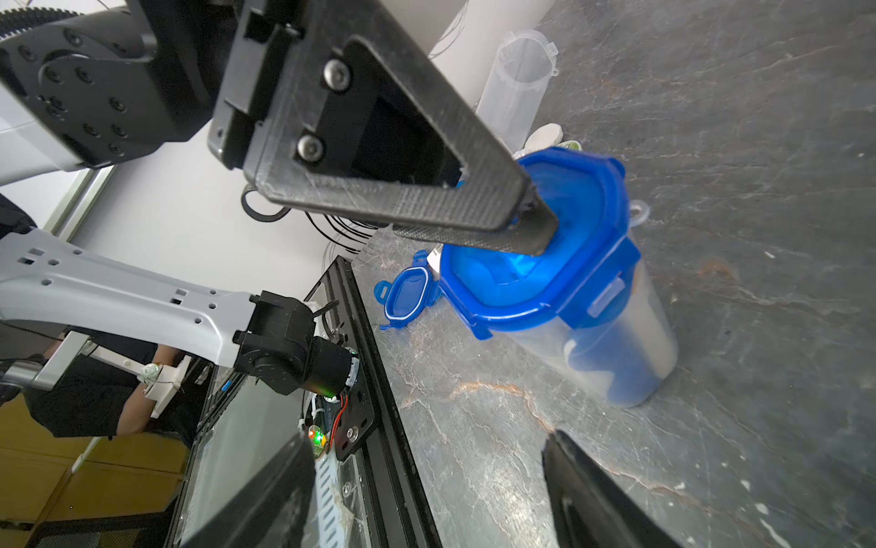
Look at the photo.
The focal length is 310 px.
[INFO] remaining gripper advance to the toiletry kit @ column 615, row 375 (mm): 60
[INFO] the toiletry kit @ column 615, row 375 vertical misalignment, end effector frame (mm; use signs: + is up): -29
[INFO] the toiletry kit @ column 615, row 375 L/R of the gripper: right
